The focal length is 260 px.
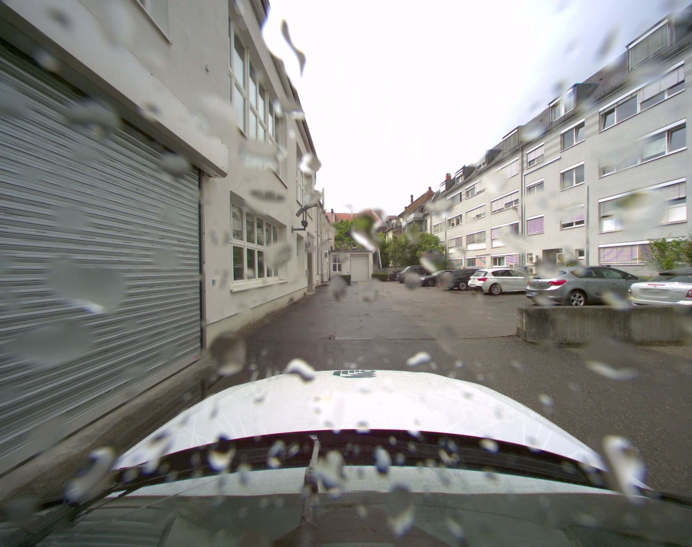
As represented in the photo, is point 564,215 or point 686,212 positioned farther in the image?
point 564,215

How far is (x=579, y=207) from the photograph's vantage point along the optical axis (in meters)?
19.2

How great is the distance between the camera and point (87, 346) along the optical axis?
101 inches

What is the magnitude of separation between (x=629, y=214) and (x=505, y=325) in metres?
17.6

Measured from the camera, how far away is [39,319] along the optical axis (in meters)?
2.15

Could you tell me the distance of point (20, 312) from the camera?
6.60 feet

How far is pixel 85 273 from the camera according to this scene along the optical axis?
8.34 feet

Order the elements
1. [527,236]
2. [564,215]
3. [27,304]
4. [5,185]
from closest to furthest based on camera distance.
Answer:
[5,185] < [27,304] < [564,215] < [527,236]

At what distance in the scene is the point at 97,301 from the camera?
2649 millimetres

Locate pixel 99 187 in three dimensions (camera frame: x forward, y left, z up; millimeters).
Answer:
(2712, 2637, 876)

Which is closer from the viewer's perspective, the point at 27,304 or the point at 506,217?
the point at 27,304

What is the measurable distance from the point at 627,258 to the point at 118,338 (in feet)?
79.2

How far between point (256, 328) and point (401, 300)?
292 inches

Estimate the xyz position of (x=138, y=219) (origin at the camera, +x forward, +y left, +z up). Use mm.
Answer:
(3195, 2614, 633)

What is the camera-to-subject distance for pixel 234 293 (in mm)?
5644

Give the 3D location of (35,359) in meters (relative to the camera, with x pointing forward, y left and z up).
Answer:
(2.09, 2.55, -0.70)

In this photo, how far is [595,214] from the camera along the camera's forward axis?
59.1 ft

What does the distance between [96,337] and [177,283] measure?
1.34 m

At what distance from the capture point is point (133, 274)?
3.08 metres

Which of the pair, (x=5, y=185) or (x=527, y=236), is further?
(x=527, y=236)

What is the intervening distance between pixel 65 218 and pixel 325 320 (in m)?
5.40

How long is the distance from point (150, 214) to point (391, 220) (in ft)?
207

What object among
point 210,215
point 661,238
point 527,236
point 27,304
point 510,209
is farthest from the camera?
point 510,209
